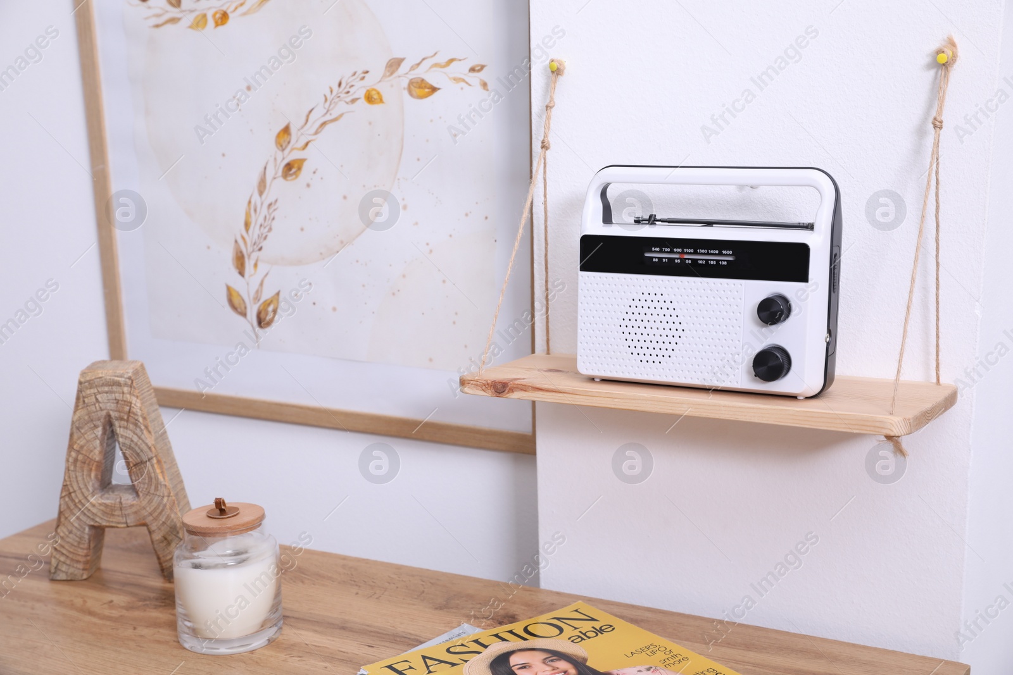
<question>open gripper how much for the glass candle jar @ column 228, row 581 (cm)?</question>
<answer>That'd be about 8.8 centimetres.</answer>
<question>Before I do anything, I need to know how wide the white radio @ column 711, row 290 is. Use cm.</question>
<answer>It's about 20.4 centimetres across.</answer>
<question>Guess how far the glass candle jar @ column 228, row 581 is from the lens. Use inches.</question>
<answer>45.2 inches from the camera.</answer>
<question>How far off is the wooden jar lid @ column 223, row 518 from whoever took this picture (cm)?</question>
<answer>Its depth is about 117.0 centimetres.</answer>
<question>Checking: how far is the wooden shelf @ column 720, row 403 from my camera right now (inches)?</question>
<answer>Depth: 41.6 inches.</answer>
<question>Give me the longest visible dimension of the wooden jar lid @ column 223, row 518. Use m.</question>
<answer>around 0.069 metres</answer>
